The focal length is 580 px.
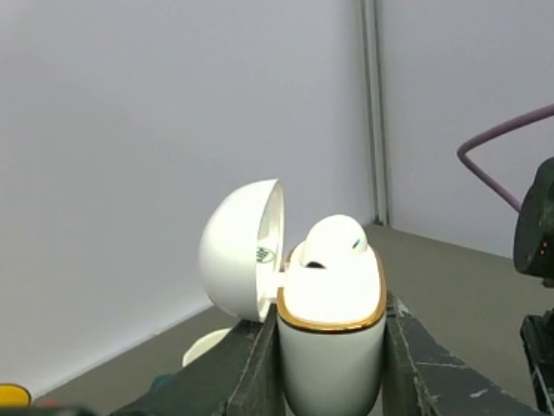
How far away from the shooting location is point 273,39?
2.812ft

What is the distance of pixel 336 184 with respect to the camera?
999mm

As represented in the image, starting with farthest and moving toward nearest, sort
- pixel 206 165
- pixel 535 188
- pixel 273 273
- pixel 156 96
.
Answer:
1. pixel 206 165
2. pixel 156 96
3. pixel 535 188
4. pixel 273 273

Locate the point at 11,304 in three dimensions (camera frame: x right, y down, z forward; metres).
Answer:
(-0.299, 0.109, 0.674)

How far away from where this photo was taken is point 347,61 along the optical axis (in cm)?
96.7

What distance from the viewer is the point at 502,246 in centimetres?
90.9

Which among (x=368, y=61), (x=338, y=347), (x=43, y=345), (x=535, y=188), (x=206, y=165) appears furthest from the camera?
(x=368, y=61)

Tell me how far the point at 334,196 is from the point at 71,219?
45.0 cm

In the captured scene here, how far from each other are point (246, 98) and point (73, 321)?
0.38 meters

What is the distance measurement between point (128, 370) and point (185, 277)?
6.52 inches

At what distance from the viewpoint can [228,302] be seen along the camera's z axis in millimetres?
118

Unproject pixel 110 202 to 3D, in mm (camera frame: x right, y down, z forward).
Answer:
(-204, -7, 733)

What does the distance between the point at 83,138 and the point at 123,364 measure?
0.900 feet

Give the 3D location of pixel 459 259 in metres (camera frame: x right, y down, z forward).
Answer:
(0.276, 0.078, 0.850)

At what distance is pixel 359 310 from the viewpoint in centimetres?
11.3

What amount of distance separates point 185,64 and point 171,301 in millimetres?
320

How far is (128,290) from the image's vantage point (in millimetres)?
769

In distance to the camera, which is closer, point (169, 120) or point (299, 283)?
point (299, 283)

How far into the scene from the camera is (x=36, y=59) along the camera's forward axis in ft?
2.14

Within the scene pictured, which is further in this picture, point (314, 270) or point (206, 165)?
point (206, 165)

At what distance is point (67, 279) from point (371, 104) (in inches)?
22.46

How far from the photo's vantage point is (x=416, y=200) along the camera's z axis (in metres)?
1.02

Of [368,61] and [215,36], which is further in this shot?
[368,61]
